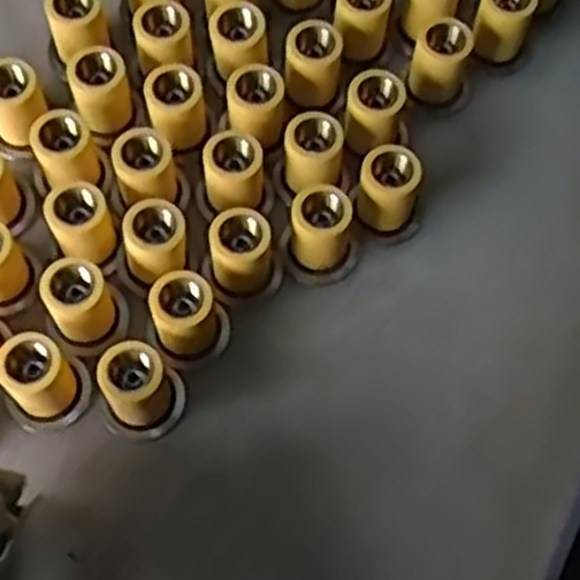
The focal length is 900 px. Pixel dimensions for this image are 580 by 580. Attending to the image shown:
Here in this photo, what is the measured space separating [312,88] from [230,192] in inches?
2.45

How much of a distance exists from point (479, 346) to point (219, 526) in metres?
0.116

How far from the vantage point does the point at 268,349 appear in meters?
0.340

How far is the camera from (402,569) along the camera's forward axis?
12.08 inches

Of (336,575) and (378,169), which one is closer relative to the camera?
(336,575)

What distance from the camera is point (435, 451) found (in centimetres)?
32.2

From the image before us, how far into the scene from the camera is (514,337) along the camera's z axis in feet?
1.113

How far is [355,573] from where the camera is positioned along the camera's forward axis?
12.03 inches

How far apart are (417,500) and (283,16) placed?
0.220 meters

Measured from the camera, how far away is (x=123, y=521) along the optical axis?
0.997 ft

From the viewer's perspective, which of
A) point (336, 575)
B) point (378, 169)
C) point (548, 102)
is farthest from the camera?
point (548, 102)

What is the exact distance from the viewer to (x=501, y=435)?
1.058 ft

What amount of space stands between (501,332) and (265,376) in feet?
0.297

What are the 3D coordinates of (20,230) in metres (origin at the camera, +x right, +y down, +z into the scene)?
(-0.107, -0.023, 0.359)

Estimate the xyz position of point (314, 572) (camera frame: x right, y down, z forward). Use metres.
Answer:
(0.009, 0.097, 0.304)

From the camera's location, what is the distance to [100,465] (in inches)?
12.35

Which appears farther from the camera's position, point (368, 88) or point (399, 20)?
point (399, 20)

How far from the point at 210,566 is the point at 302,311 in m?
0.102

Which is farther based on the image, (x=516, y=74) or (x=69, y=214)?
(x=516, y=74)

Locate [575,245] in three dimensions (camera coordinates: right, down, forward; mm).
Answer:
(114, -17, 362)

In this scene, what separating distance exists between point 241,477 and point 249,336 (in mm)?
55

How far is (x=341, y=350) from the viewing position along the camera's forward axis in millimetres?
337

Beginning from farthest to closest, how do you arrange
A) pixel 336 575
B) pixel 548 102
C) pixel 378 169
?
pixel 548 102 > pixel 378 169 > pixel 336 575
